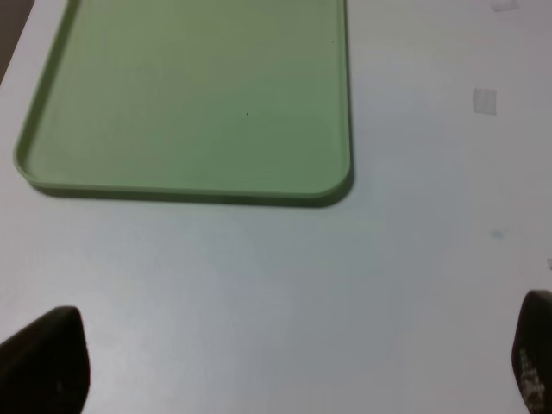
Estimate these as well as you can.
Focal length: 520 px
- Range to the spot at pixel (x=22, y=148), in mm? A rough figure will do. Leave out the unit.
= 427
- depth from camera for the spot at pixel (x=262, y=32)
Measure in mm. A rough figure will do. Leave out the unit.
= 509
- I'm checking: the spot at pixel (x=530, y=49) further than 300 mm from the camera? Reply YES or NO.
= YES.
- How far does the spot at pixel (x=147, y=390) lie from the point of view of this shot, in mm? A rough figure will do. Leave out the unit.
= 339
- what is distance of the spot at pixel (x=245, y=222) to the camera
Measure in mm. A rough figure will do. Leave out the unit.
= 404
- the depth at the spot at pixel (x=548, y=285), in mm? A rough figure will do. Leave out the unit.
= 383
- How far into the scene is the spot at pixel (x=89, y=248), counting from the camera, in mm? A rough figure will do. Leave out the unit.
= 390
